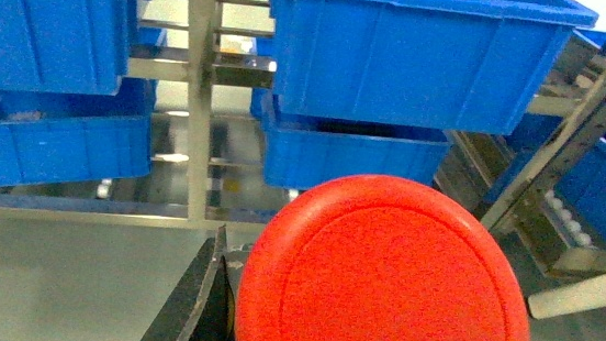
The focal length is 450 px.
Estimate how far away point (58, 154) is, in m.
0.950
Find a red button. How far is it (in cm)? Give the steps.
Position in the image: (383, 295)
Edges: (238, 292), (522, 292)
Span in the image = 522 - 238 = 284 px
Actual span: about 4.1 cm
Distance = focal length * actual span / span in the image = 450 * 4.1 / 284 = 6.5 cm
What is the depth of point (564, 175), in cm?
104.1
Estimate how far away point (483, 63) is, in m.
0.527
